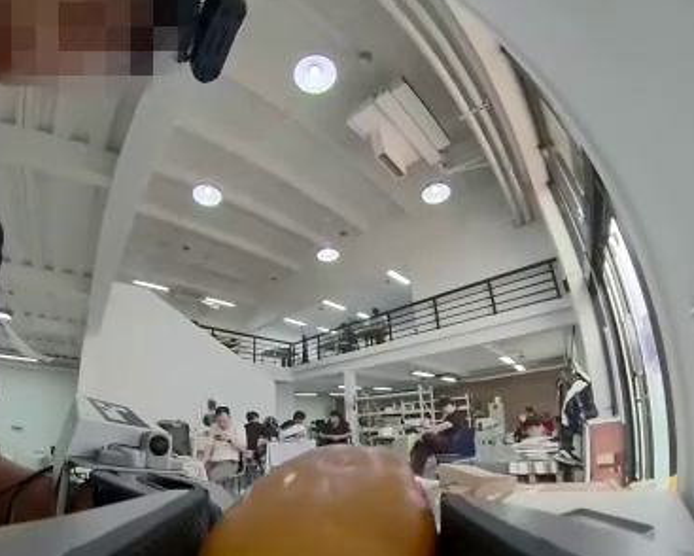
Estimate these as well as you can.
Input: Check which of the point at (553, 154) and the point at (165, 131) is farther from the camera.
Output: Seen from the camera, of the point at (553, 154) and the point at (165, 131) the further one is the point at (553, 154).
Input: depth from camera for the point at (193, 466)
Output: The point at (193, 466) appears at a camera distance of 6.3 feet.
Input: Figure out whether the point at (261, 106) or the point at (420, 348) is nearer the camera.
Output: Of the point at (261, 106) and the point at (420, 348), the one nearer the lens is the point at (261, 106).
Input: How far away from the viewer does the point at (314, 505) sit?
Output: Seen from the camera, the point at (314, 505) lies at a depth of 0.2 feet.
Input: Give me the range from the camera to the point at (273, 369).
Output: The camera depth at the point at (273, 369) is 24.2 feet.
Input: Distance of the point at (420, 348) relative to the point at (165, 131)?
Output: The point at (165, 131) and the point at (420, 348) are 18.5 feet apart.
